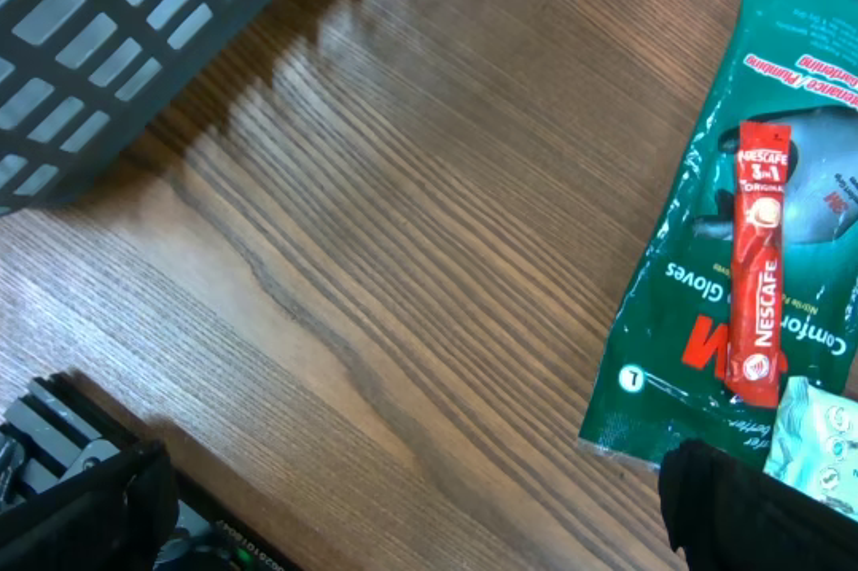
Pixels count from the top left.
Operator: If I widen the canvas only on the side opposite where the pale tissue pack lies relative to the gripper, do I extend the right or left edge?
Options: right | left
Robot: left
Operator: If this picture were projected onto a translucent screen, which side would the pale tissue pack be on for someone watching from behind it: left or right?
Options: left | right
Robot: left
